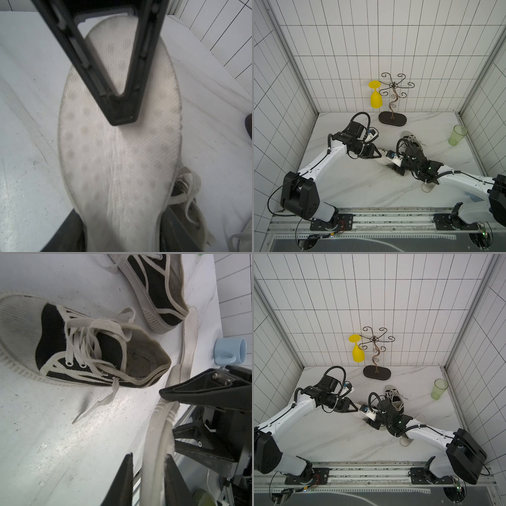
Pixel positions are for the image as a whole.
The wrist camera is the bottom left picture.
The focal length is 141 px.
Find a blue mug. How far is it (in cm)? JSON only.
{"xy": [230, 351], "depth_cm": 48.8}
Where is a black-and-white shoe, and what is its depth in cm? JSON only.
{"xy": [67, 345], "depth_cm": 15.6}
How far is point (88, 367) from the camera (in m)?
0.17
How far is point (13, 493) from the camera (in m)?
0.18
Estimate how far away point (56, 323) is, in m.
0.16
